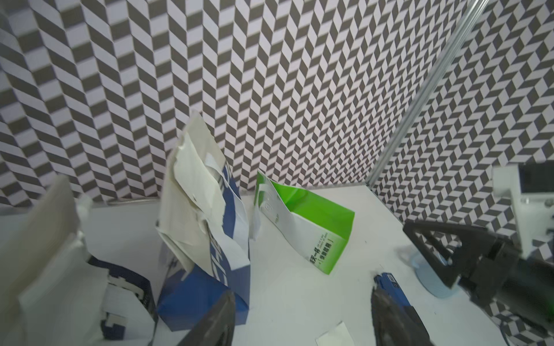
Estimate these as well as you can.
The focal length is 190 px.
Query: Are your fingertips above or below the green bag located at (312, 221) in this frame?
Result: In the frame, the fingertips are below the green bag located at (312, 221).
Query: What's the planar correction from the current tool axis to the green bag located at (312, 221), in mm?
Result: Move 41mm right and 167mm down.
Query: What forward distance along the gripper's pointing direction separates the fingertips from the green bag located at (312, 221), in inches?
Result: Estimated 11.0in.
